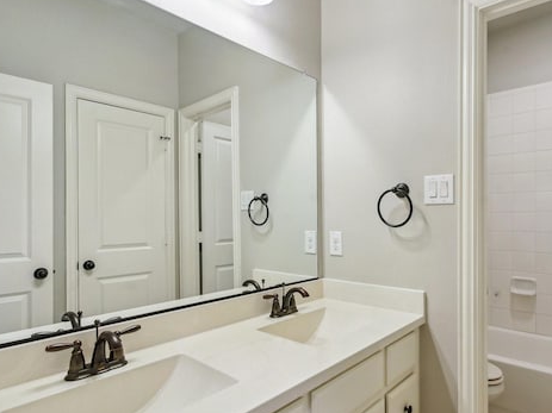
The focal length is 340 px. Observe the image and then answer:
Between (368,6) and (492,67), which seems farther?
(492,67)

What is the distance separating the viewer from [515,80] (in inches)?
98.5

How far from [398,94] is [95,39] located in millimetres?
1156

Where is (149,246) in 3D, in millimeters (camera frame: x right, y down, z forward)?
(-428, 142, 1220)

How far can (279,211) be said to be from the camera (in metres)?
1.70

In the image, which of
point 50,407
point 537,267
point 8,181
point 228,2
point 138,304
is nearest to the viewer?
point 50,407

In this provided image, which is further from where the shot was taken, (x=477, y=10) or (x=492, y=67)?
(x=492, y=67)

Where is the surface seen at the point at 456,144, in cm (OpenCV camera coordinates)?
(72, -25, 132)

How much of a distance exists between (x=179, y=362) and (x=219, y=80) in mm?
1067

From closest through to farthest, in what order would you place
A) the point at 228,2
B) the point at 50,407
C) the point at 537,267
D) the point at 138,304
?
the point at 50,407 < the point at 138,304 < the point at 228,2 < the point at 537,267

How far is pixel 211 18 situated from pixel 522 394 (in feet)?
8.51

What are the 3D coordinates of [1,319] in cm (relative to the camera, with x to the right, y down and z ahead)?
(-71, 30, 95)

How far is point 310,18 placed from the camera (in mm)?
1796

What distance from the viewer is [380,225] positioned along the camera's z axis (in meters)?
1.56

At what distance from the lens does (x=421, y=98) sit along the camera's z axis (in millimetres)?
1436

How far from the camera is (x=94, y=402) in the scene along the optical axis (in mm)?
880

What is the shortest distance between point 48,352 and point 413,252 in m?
1.31

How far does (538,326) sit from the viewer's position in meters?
2.29

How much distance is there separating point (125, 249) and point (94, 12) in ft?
2.42

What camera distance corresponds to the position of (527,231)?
239 centimetres

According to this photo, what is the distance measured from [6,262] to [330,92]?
149 cm

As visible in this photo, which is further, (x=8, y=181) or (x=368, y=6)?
(x=368, y=6)

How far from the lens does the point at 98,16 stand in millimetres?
1150
